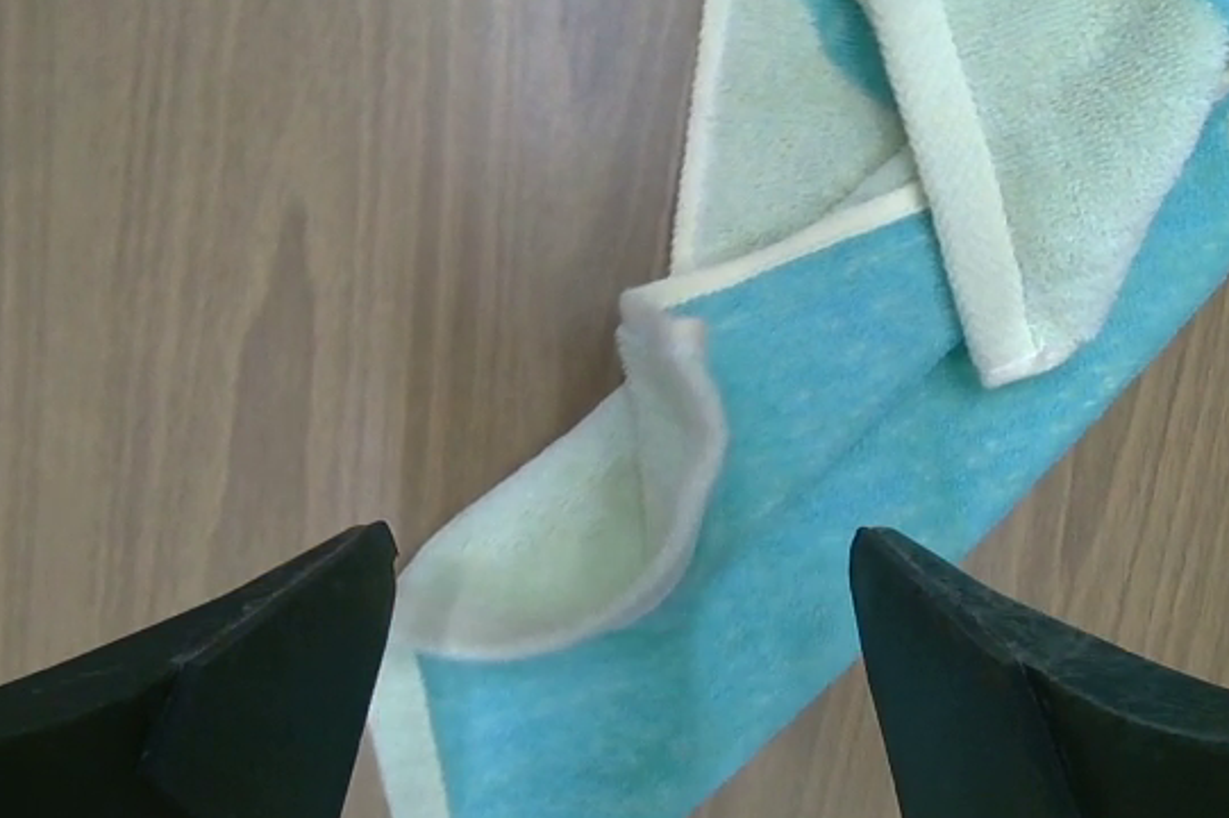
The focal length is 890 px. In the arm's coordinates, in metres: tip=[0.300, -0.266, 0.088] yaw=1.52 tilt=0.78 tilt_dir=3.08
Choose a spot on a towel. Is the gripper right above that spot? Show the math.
Towel: pixel (1000, 128)
Where the gripper would land: (629, 485)
Offset right in the image ≈ 0.080 m
Offset up in the image ≈ 0.078 m
Image right, in the arm's axes = (cos(yaw), sin(yaw)) = (cos(1.52), sin(1.52)) = (0.051, 0.999)
Image up, in the arm's axes = (-sin(yaw), cos(yaw)) = (-0.999, 0.051)
Move = offset right * image right + offset up * image up = 0.080 * (0.051, 0.999) + 0.078 * (-0.999, 0.051) = (-0.074, 0.084) m
Target = tip + move = (0.300, -0.266) + (-0.074, 0.084) = (0.226, -0.182) m
Length of the move = sqrt((-0.074)^2 + 0.084^2) = 0.112 m
Lined up (within 0.02 m)? 0.112 >= 0.02, so no
